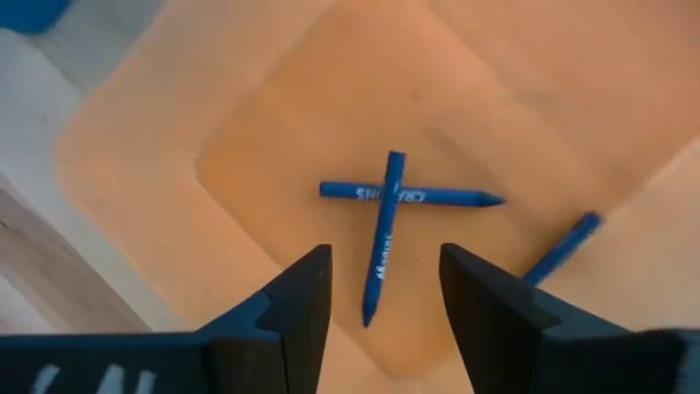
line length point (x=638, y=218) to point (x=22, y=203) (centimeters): 32.4
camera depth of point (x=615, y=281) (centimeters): 16.9
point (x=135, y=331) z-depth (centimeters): 19.6
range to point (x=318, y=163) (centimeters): 17.9
